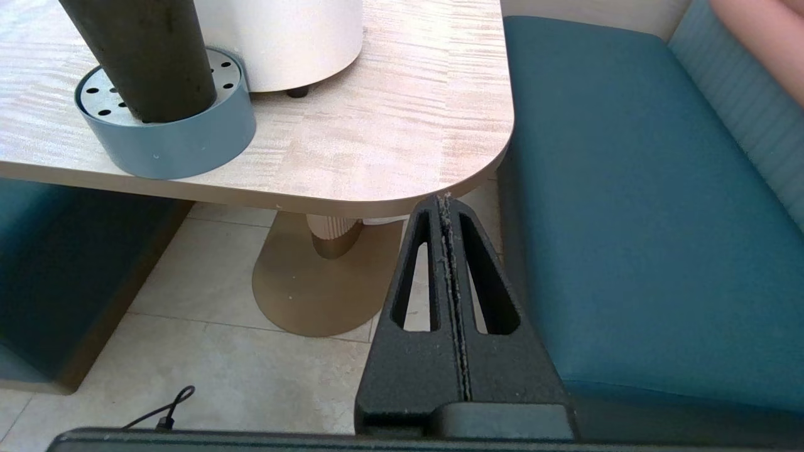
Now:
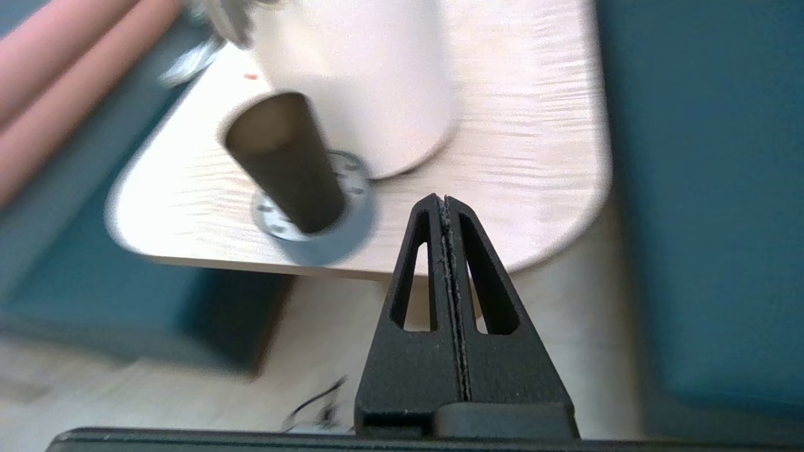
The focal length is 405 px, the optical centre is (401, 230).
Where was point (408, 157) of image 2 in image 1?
[302, 72]
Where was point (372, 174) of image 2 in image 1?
[252, 85]
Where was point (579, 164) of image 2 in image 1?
[487, 110]
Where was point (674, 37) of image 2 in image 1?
[561, 73]
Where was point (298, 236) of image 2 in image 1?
[131, 123]
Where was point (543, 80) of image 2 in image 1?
[455, 40]
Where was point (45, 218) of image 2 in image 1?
out of view
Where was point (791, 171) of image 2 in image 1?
[649, 190]
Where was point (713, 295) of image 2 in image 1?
[590, 290]
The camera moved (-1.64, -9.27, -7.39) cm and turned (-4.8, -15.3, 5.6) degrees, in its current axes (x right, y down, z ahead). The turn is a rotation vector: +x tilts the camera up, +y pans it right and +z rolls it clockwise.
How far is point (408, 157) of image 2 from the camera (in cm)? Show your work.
In image 1: (302, 72)
Lens distortion: small
Without the rotation = (302, 72) rotated by (4.8, 15.3, -5.6) degrees = (394, 43)
Disparity in y = 43 − 157 = -114 px
Pixels from centre = 43 − 230 = -187 px
Depth = (focal length × move down − pixels from centre × move ahead) / disparity = (405 × (-9.27) − (-187) × (-7.39)) / (-114) = (-3754.35 − 1381.93) / (-114) = -5136.28 / (-114) = 45.1 cm
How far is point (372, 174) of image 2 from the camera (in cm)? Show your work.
In image 1: (252, 85)
Lens distortion: small
Without the rotation = (252, 85) rotated by (4.8, 15.3, -5.6) degrees = (349, 66)
Disparity in y = 66 − 174 = -108 px
Pixels from centre = 66 − 230 = -164 px
Depth = (focal length × move down − pixels from centre × move ahead) / disparity = (405 × (-9.27) − (-164) × (-7.39)) / (-108) = (-3754.35 − 1211.96) / (-108) = -4966.31 / (-108) = 46.0 cm
